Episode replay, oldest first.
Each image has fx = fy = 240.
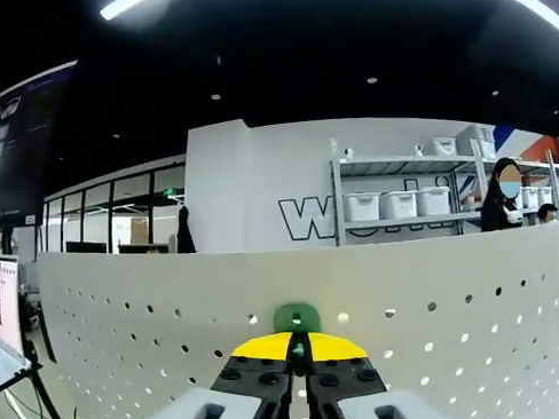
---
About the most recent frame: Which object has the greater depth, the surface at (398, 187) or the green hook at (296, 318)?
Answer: surface at (398, 187)
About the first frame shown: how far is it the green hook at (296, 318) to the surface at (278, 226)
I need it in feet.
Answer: 8.2
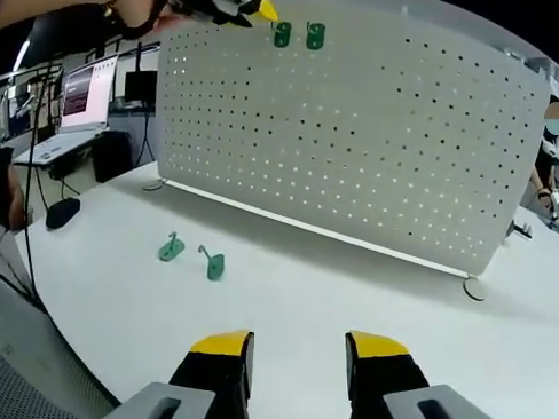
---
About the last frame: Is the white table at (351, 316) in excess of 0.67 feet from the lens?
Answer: Yes.
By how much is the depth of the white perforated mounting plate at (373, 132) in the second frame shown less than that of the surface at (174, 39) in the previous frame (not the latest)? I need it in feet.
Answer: 4.0
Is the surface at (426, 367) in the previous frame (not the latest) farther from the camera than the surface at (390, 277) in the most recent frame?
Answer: No.
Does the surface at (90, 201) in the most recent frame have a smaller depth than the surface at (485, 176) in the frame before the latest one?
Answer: Yes.
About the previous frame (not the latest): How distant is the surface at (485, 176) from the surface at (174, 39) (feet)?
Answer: 10.8
